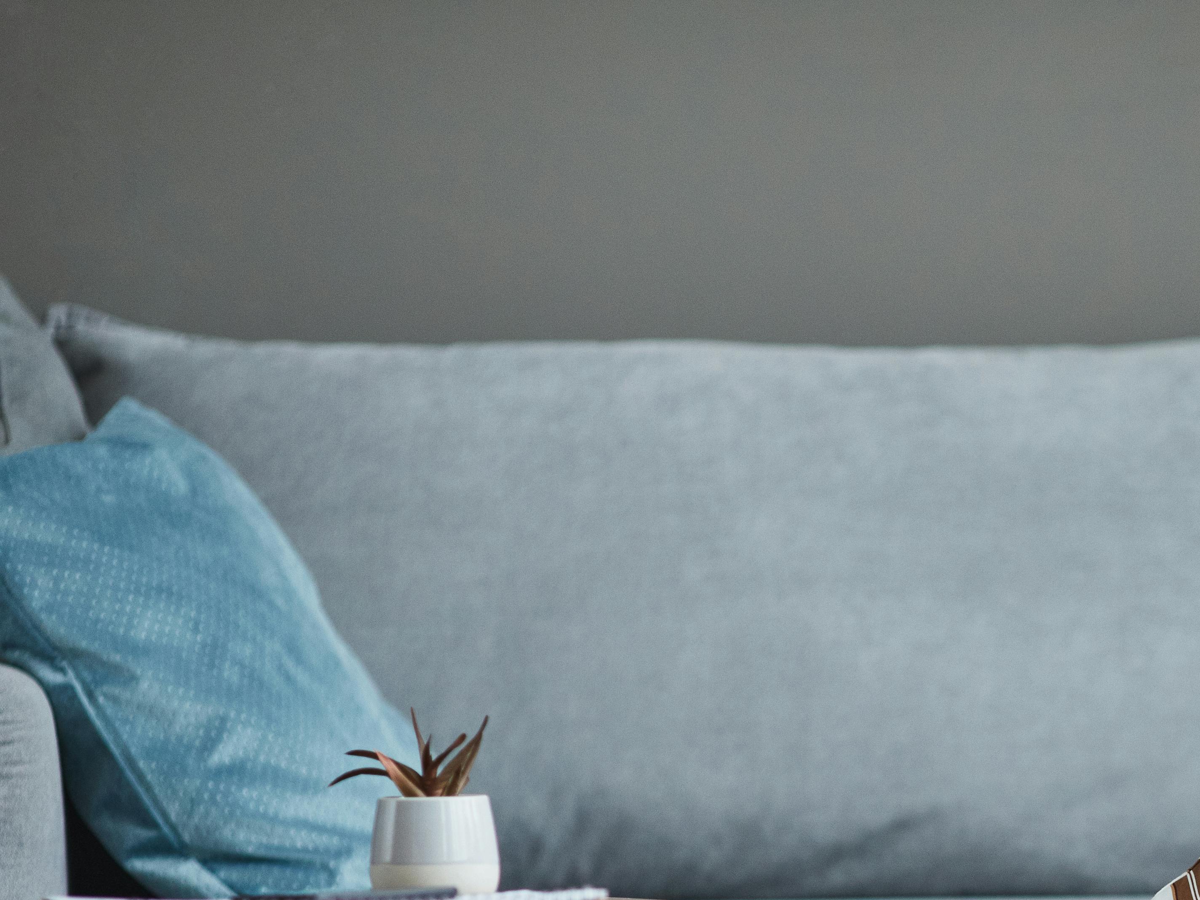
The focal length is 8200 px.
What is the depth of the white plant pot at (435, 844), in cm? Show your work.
Opposite edges: (371, 851), (498, 851)
Real span ≈ 7.6 cm
Span in the image = 498 - 371 = 127 px
Distance from the camera = focal length × real span / span in the image = 8200 × 7.6 / 127 = 490.7 cm
